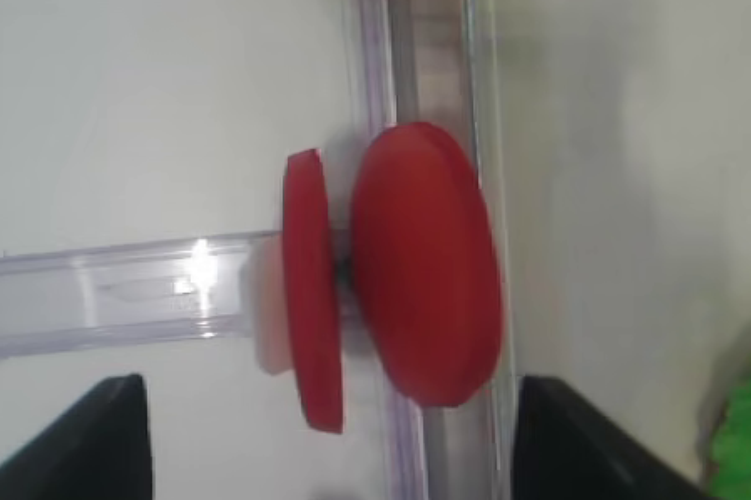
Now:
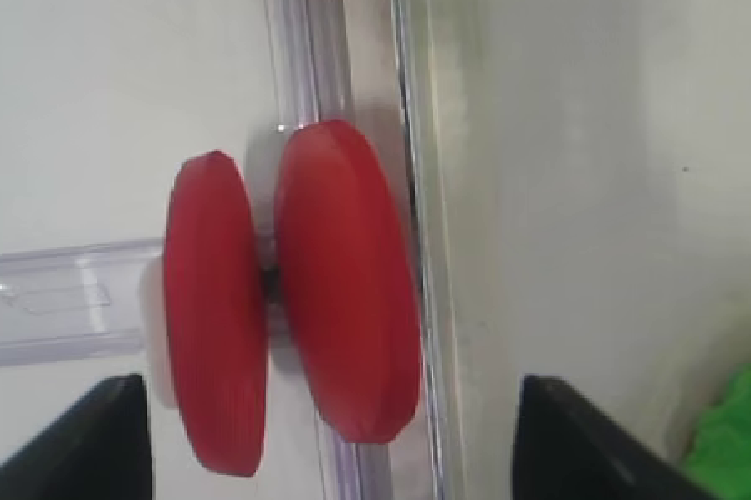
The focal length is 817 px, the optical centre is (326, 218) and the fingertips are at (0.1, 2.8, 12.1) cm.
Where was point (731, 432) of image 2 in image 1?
out of view
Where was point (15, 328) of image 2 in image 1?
[111, 314]
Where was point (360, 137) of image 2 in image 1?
[447, 135]
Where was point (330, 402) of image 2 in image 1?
[409, 370]
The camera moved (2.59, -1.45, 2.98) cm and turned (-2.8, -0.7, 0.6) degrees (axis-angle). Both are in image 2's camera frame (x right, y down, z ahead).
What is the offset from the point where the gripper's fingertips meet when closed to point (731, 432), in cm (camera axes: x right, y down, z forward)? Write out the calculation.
Match in image 1: out of view, so can't triangulate
Estimated depth: about 22.8 cm
Right of the camera = (x - centre x) * depth / focal length = (731 - 326) * 22.8 / 817 = 11.3 cm
Down from the camera = (y - centre y) * depth / focal length = (432 - 218) * 22.8 / 817 = 6.0 cm
Offset = (right, down, depth) - fingertips = (11.3, 6.0, 22.8) - (0.1, 2.8, 12.1) = (11.2, 3.2, 10.7) cm
Between the fingers? no
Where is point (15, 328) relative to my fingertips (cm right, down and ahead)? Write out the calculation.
Match in image 1: (111, 314)
Lens distortion: small
With the camera's turn undone = (111, 314) rotated by (2.8, 0.7, -0.6) degrees = (123, 276)
Disparity in x = 123 - 15 = 108 px
Pixels from centre = 123 - 326 = -203 px
Depth = (focal length * move right - pixels from centre * move ahead) / disparity = (817 * 2.59 - (-203) * 2.98) / 108 = (2116.03 - (-604.94)) / 108 = 2720.97 / 108 = 25.2 cm
Right of the camera = (x - centre x) * depth / focal length = (15 - 326) * 25.2 / 817 = -9.6 cm
Down from the camera = (y - centre y) * depth / focal length = (328 - 218) * 25.2 / 817 = 3.4 cm
Offset = (right, down, depth) - fingertips = (-9.6, 3.4, 25.2) - (0.1, 2.8, 12.1) = (-9.7, 0.6, 13.1) cm
Between the fingers? no
